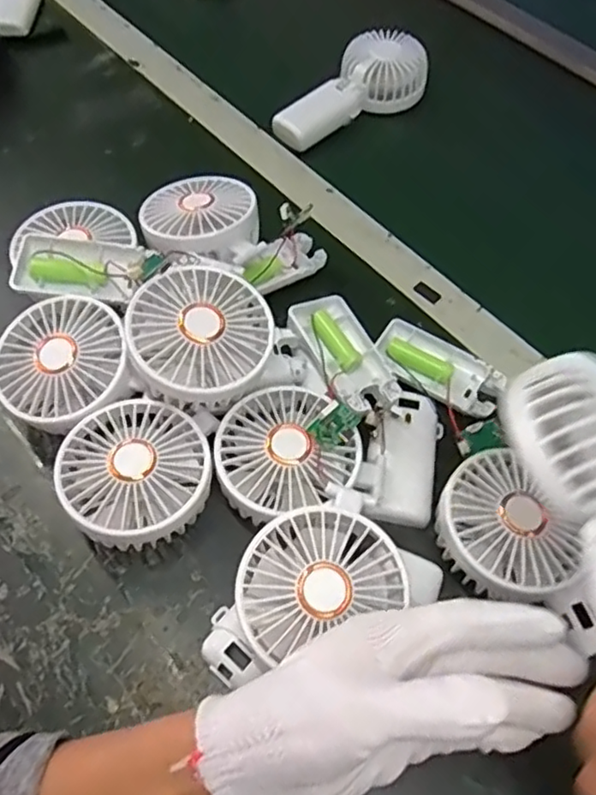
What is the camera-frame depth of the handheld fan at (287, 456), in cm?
38.6
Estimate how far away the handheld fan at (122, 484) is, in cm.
37.8
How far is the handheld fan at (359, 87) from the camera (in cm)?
61.8
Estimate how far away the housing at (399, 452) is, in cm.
40.3
